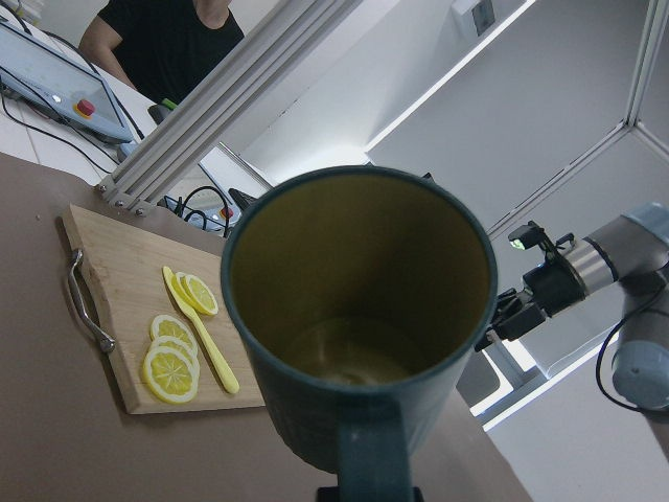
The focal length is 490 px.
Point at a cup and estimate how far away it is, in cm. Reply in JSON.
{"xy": [359, 271], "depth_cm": 18.0}
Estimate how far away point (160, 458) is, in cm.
40.0
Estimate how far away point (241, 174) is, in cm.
157.8
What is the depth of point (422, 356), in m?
0.185
